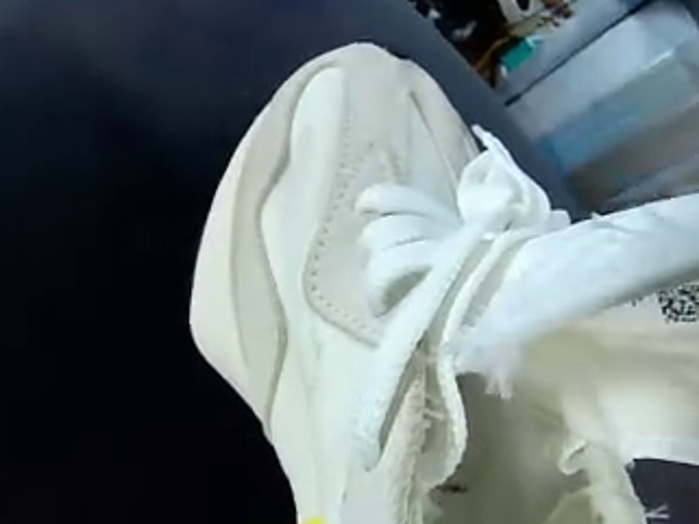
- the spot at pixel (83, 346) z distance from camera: 0.180 metres
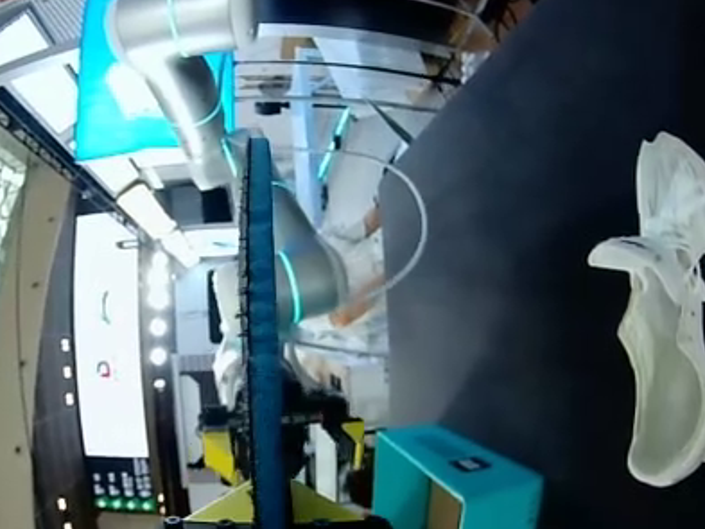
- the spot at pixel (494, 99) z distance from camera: 0.560 metres
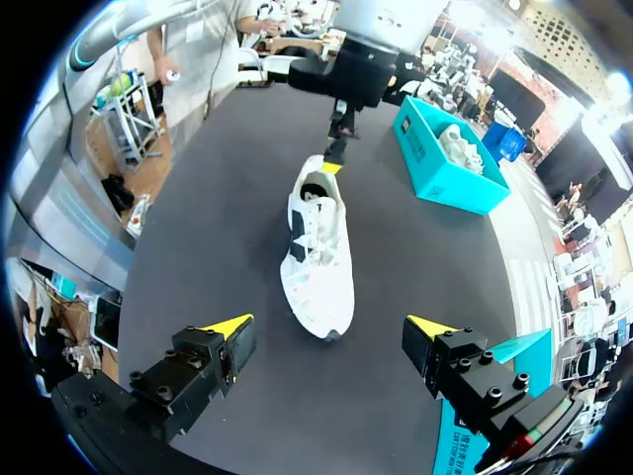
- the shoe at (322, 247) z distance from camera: 0.292 metres
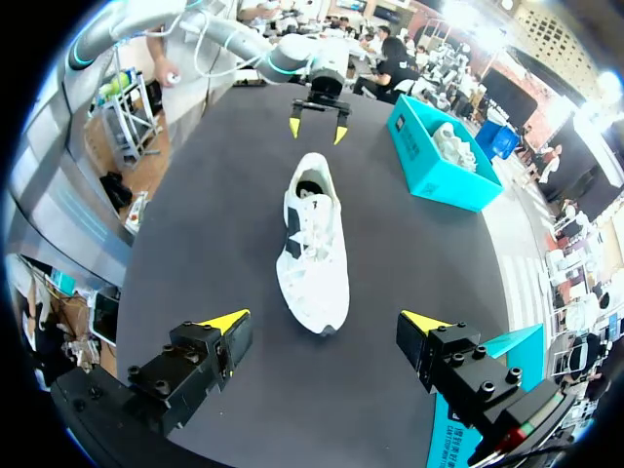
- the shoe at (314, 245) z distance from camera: 0.291 metres
